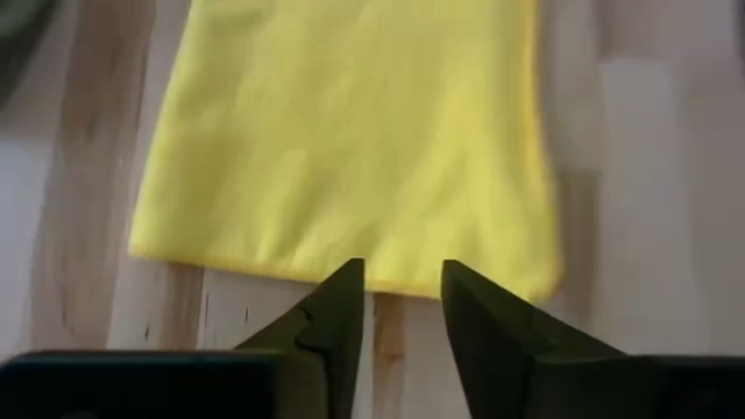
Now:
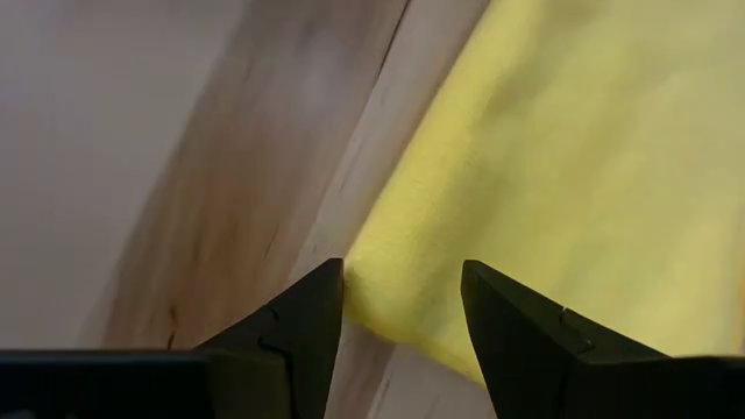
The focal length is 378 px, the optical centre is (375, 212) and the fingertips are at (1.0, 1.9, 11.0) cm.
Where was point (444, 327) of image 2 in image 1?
[212, 244]
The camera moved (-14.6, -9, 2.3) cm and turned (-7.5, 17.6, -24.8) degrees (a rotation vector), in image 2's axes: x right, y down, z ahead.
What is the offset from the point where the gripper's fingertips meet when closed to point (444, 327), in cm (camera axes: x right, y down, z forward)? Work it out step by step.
In image 1: (212, 244)
Lens distortion: small
With the camera's turn undone = (212, 244) rotated by (7.5, -17.6, 24.8) degrees = (62, 81)
Shift in x = 62 - 444 = -382 px
Pixels from centre = 62 - 375 = -313 px
Depth = (focal length · move right - pixels from centre · move ahead) / shift = (378 · (-14.6) - (-313) · 2.3) / (-382) = (-5518.8 - (-719.9)) / (-382) = -4798.9 / (-382) = 12.6 cm
Right of the camera = (x - centre x) · depth / focal length = (444 - 375) · 12.6 / 378 = 2.3 cm
Down from the camera = (y - centre y) · depth / focal length = (327 - 212) · 12.6 / 378 = 3.8 cm
Offset = (right, down, depth) - fingertips = (2.3, 3.8, 12.6) - (1.0, 1.9, 11.0) = (1.3, 1.9, 1.6) cm
Would the fingertips close on that exact spot? no
